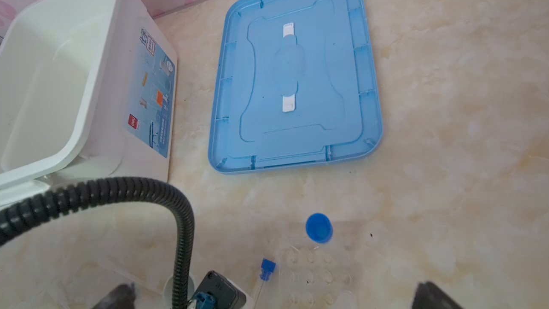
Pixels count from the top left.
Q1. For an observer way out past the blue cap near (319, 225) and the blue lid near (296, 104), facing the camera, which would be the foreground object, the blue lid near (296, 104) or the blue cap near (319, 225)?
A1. the blue lid

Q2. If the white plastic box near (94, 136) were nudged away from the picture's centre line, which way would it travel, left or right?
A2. left

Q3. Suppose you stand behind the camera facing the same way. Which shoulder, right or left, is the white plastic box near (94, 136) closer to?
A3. left

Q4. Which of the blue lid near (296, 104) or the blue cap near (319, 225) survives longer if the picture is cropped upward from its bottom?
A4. the blue lid

